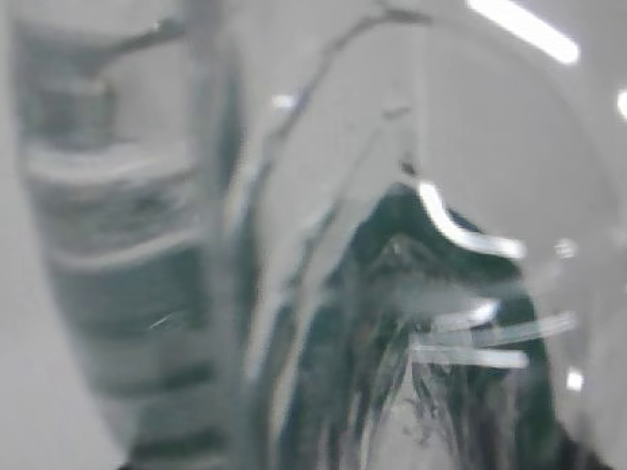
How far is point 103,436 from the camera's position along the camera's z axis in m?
0.348

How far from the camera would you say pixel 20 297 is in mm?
285

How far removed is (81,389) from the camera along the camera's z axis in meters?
0.327

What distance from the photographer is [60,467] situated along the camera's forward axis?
0.321 meters

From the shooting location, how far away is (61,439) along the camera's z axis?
0.318 meters
